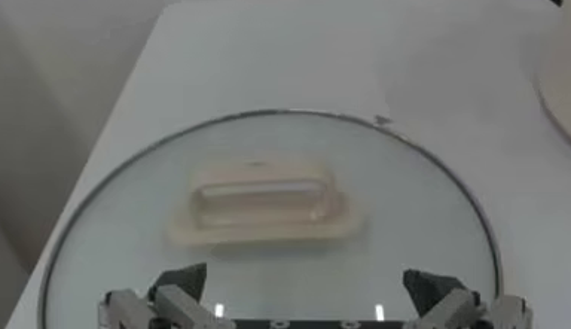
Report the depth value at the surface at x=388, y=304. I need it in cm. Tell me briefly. The estimated depth of the surface at x=388, y=304 from the camera is 28.3 centimeters.
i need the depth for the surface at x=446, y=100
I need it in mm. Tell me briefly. The estimated depth of the surface at x=446, y=100 from the camera is 434 millimeters.
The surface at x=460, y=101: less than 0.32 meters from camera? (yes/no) No
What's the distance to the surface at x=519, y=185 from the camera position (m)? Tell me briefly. Seen from the camera, the surface at x=519, y=185 lies at a depth of 0.353 meters.
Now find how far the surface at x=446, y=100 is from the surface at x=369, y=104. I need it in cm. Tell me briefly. The straight-line distance between the surface at x=369, y=104 and the surface at x=446, y=100 is 6.8 centimeters.
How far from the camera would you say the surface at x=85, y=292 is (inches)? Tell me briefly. The distance from the camera to the surface at x=85, y=292 is 11.9 inches.
